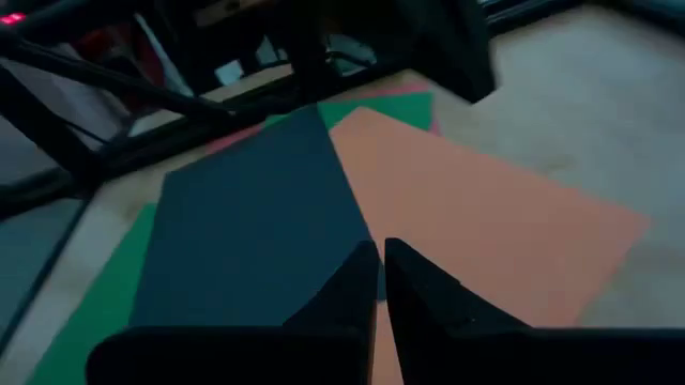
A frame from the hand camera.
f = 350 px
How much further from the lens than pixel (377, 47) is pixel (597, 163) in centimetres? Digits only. 10.6
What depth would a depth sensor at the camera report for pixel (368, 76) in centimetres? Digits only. 46.3
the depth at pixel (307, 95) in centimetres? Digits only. 47.2
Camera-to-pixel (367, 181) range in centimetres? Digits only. 33.7
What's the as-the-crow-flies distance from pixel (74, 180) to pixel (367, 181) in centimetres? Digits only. 44.4
